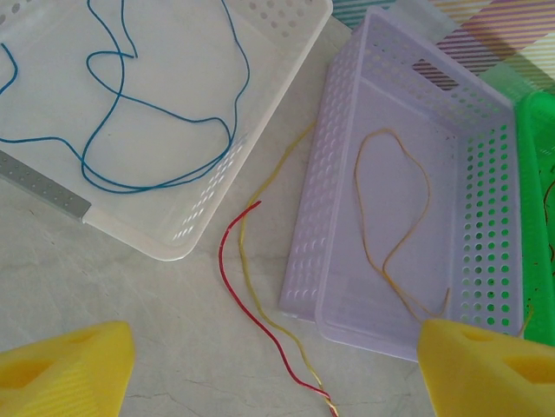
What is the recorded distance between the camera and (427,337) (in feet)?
0.293

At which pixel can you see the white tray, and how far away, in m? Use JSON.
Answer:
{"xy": [204, 221], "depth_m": 0.227}

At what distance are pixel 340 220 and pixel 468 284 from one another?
0.186m

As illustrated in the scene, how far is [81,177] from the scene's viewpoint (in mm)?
272

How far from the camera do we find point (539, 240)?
37.6cm

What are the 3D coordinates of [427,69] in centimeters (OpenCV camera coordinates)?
(18.8, -16.9, 41.0)

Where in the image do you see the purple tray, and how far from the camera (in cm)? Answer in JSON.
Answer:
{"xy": [334, 174], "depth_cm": 30.6}

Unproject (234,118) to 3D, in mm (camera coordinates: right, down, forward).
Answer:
(-38, -92, 344)

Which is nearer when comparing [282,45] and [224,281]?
[224,281]

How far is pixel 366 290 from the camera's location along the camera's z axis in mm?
373

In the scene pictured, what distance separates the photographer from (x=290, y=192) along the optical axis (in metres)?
0.359

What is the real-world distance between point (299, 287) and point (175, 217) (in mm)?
124

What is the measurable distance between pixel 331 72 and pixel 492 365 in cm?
38.3

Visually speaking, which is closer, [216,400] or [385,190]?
[216,400]

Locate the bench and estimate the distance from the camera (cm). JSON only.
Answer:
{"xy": [131, 287], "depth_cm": 27.3}

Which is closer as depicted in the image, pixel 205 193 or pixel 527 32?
pixel 205 193

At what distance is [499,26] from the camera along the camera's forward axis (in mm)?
424

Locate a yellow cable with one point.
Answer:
(246, 277)

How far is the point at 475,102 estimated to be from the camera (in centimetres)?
43.9

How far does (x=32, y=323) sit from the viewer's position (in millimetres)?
241

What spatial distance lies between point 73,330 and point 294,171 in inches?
9.64
